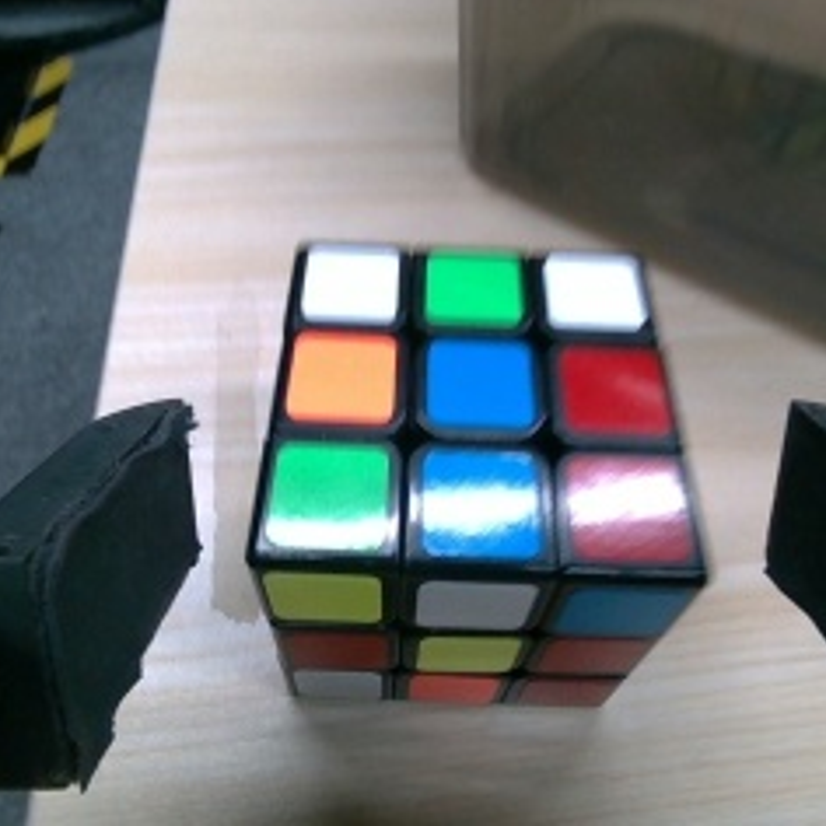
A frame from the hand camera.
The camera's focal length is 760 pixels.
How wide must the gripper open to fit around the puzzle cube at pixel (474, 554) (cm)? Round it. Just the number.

5

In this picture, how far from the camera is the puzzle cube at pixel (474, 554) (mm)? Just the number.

91

